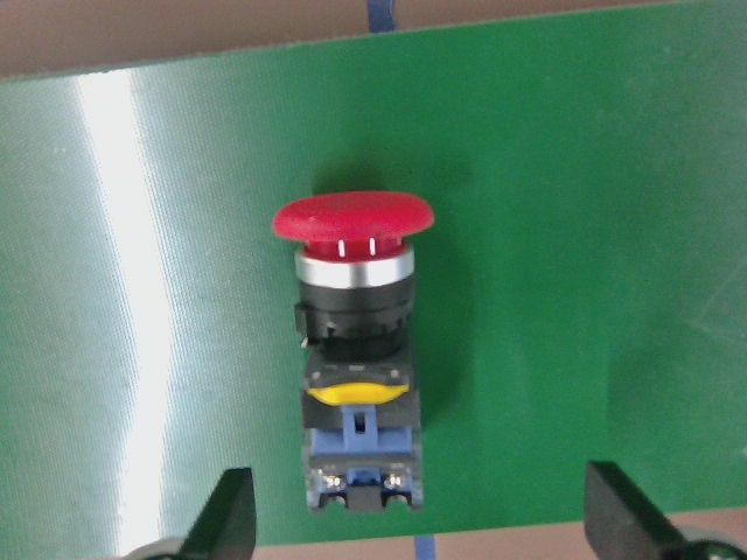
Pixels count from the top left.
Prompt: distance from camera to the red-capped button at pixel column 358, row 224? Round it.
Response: Somewhere near 12 cm.

